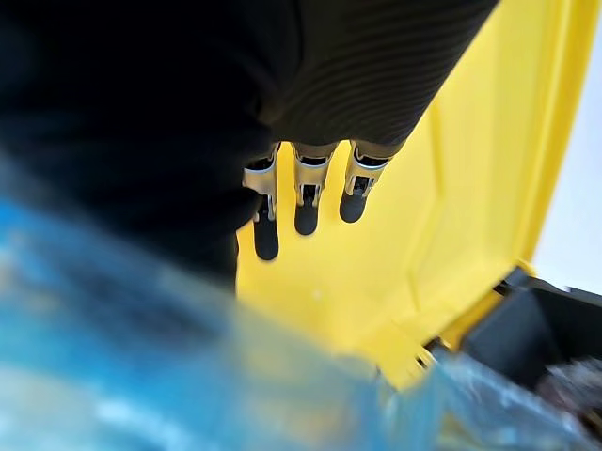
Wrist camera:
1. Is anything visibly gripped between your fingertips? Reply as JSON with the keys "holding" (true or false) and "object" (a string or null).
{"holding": false, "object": null}
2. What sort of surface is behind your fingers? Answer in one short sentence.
It's a smooth, bright yellow surface that looks like moulded plastic.
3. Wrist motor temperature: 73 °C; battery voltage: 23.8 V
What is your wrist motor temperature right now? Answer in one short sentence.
My wrist motor temperature is 73 °C.
4. what depth is the spot at [147, 402] at
In mm, please.
105
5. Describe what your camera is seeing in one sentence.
Three dark-tipped robotic fingers with metallic joints show against a large yellow panel, with a dark shape at the upper left, blurry translucent blue material in the foreground and part of a black container at the right.
